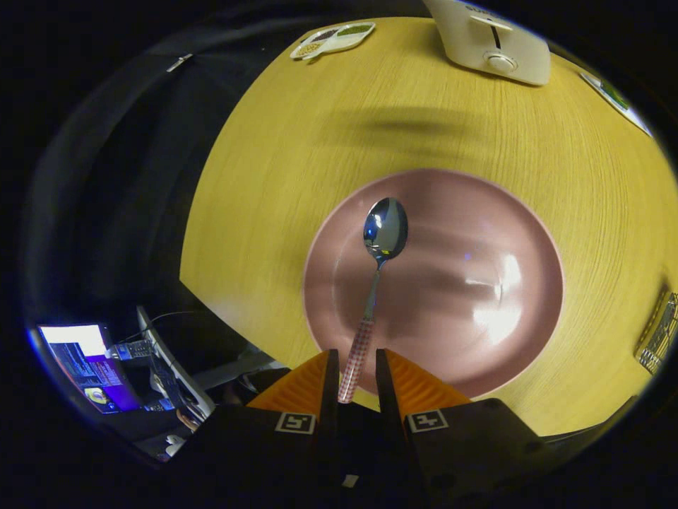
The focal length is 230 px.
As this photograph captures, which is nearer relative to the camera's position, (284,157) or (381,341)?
(381,341)

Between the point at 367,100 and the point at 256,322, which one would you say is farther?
the point at 256,322

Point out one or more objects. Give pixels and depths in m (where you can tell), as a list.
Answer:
- round pink plate [521,233]: 0.132 m
- shiny metal spoon [384,230]: 0.185 m
- wire cutlery holder [662,332]
- yellow wooden table [296,142]: 0.256 m

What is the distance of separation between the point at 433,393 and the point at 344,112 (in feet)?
0.993

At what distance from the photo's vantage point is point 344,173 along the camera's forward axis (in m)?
0.221

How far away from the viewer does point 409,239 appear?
184 mm

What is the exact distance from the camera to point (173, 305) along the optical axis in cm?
77.5

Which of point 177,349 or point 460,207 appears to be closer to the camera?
point 460,207

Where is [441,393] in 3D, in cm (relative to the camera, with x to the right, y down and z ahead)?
(4.5, 7.2, 7.9)

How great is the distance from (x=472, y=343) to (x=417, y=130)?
8.94 inches

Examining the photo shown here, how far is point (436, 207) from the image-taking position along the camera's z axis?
0.170m

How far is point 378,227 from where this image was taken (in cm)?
18.6

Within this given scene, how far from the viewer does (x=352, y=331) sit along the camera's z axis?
0.668ft

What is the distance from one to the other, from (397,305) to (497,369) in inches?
4.45

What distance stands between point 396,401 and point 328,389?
0.032 m

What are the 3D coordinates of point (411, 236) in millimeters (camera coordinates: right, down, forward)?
(59, -17, 183)

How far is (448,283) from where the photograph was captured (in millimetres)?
169

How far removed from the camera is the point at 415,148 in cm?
18.6
